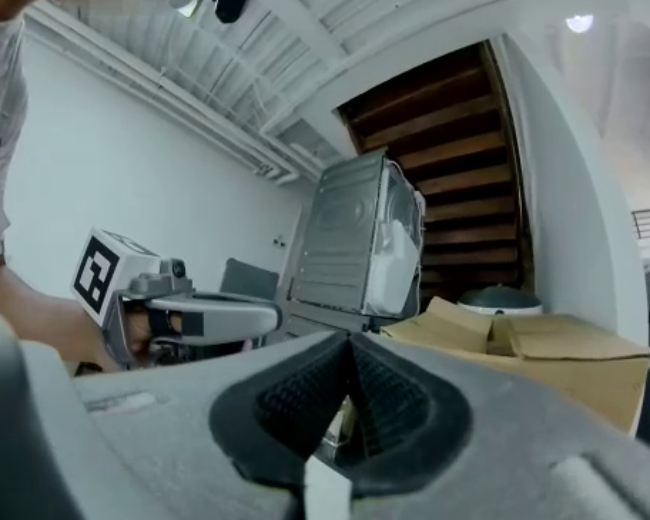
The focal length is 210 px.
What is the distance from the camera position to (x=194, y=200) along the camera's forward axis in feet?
6.731

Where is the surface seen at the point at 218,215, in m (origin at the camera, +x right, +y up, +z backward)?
(-1.174, 0.453, -2.242)

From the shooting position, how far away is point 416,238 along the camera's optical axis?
3.949 feet

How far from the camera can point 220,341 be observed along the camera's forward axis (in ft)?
0.561

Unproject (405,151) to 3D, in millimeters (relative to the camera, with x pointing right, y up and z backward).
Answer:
(712, 958, -1670)

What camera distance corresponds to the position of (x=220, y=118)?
5.881 ft

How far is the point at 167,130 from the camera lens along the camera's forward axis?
176.8cm

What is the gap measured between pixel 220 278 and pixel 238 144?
1.452 meters

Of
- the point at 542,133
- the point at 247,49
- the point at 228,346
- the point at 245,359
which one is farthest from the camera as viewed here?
the point at 247,49

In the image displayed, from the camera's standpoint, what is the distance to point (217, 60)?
1379mm

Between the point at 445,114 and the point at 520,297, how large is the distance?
138.3cm

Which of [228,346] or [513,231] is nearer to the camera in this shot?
[228,346]

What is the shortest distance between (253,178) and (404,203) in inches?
80.80

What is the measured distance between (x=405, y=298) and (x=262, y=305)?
95.0 cm

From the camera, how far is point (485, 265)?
196.6cm

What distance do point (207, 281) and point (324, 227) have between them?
5.339ft

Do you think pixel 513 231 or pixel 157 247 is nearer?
pixel 513 231

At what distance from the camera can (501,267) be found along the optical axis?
6.157 ft

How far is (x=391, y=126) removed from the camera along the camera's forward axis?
1.583 meters

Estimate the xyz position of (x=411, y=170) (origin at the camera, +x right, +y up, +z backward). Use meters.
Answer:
(0.754, 0.778, -1.677)

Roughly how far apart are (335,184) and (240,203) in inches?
63.91

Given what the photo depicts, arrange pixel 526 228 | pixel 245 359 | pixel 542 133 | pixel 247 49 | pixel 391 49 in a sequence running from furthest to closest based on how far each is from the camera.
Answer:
pixel 526 228
pixel 247 49
pixel 391 49
pixel 542 133
pixel 245 359

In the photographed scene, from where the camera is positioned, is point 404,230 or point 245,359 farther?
point 404,230
